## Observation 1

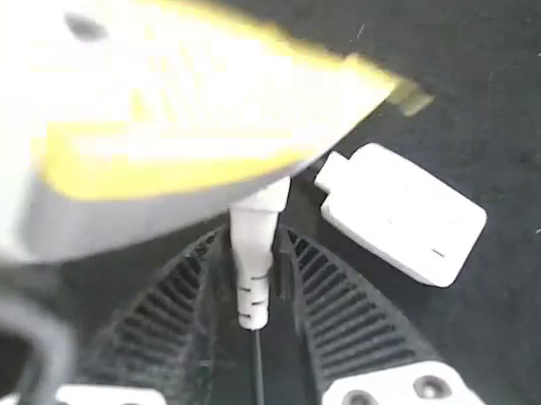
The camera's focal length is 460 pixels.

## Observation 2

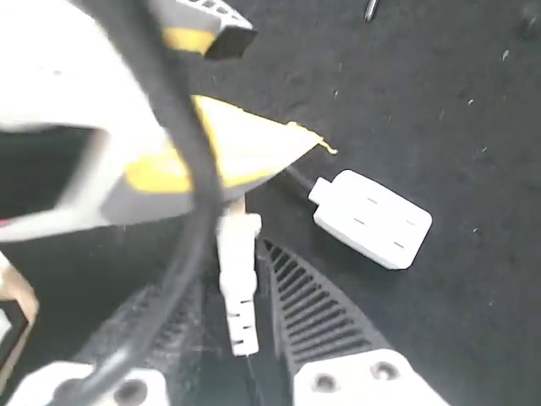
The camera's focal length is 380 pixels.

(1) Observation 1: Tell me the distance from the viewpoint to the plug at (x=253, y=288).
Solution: 12.4 cm or so.
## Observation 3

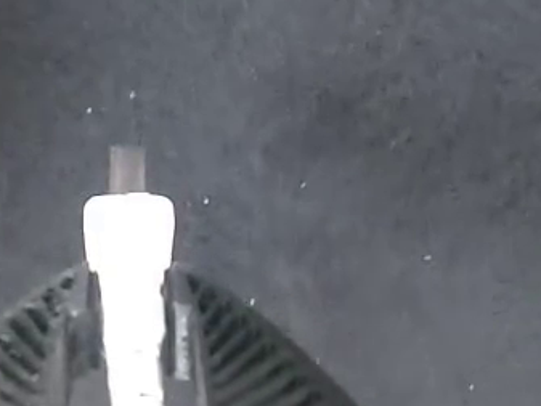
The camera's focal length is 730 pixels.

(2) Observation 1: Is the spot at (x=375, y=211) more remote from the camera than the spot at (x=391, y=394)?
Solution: Yes
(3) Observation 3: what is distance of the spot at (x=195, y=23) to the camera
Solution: The depth is 17.0 cm.
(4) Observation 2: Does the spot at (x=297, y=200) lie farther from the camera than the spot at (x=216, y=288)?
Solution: Yes
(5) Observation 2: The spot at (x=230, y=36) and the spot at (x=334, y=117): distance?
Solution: Just about 10.7 cm.
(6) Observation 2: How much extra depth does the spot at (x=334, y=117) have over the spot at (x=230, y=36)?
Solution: Around 9.5 cm deeper.
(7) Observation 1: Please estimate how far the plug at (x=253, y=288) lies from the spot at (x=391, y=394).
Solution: About 5.5 cm.
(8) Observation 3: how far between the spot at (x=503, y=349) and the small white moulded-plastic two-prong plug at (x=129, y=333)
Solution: Close to 12.9 cm.
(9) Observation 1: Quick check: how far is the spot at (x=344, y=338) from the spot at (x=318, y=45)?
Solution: Best guess: 12.2 cm.
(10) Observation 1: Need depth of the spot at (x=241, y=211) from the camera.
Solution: Somewhere near 11.0 cm.
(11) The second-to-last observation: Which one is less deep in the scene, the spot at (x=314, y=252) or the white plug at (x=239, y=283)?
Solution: It looks like the white plug at (x=239, y=283) is nearer.
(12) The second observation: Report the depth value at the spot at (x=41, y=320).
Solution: Approximately 18.3 cm.
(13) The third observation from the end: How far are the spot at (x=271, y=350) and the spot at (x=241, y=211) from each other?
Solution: Somewhere around 7.5 cm.
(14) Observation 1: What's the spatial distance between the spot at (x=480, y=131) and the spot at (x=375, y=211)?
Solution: roughly 6.3 cm
